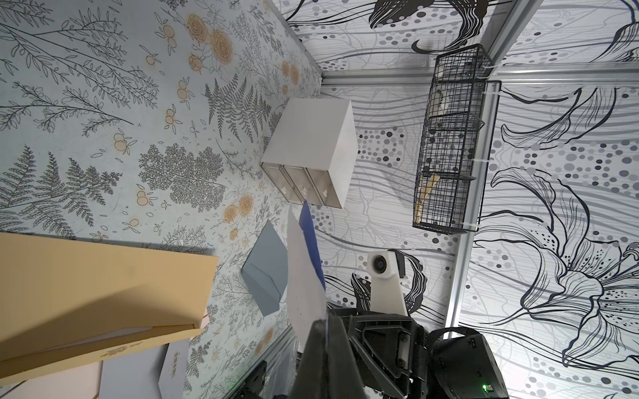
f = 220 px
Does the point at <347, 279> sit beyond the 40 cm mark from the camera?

Yep.

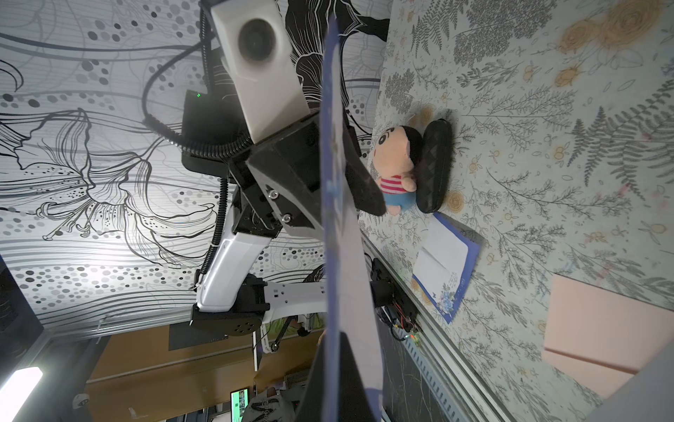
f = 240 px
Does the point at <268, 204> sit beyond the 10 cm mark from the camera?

Yep.

